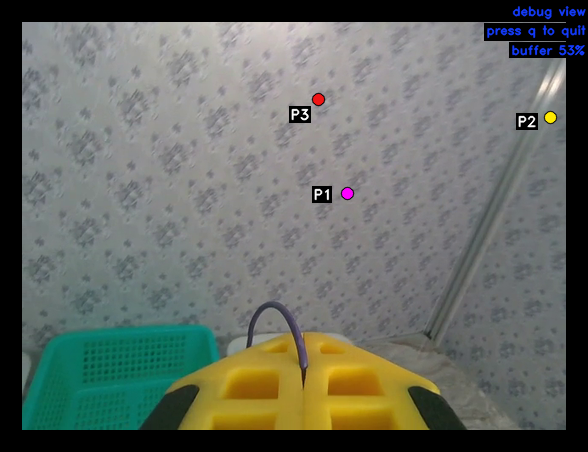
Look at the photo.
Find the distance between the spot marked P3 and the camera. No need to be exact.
56cm
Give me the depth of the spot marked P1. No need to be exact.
67cm
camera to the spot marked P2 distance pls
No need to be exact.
76cm
